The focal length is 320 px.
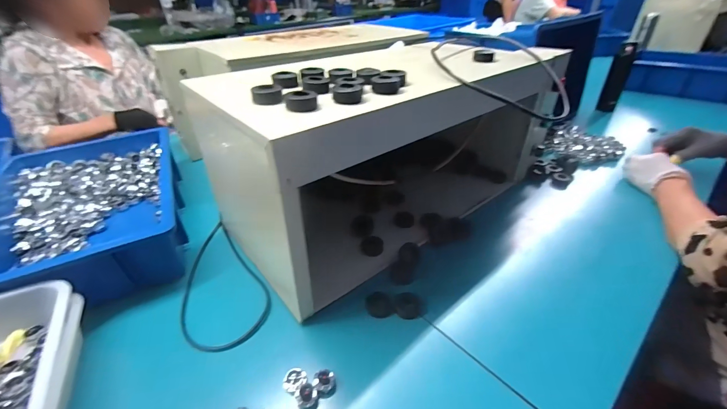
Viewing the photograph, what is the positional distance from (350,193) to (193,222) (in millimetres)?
383

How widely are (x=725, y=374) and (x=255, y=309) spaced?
0.909 metres

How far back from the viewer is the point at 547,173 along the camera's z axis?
31.22 inches

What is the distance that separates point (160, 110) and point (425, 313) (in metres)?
1.196

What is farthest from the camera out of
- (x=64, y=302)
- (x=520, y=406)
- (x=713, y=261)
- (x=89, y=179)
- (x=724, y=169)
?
(x=724, y=169)

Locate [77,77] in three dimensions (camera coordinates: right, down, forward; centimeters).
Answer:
(-98.2, -43.7, 110.0)

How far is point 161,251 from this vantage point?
50.6 centimetres

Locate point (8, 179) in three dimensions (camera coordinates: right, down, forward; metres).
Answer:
(-0.755, -0.052, 0.681)

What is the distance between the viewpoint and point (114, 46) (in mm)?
1219

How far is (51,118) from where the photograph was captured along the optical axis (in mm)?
1066

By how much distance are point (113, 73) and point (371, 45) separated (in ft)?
3.236

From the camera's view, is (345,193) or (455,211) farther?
(455,211)

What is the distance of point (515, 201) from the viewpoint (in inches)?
31.69

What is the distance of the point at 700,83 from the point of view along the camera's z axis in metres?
1.395

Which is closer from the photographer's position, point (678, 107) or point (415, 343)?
point (415, 343)

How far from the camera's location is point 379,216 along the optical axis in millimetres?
641

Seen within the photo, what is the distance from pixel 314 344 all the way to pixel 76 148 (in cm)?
80.6

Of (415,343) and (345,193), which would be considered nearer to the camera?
(415,343)

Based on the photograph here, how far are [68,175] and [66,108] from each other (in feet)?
1.777

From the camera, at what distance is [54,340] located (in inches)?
14.56

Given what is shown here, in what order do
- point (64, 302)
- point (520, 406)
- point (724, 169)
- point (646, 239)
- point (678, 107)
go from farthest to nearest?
point (678, 107), point (724, 169), point (646, 239), point (64, 302), point (520, 406)

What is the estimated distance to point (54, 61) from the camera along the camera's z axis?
41.65 inches

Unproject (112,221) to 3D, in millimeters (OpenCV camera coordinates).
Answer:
(-537, 36, 684)
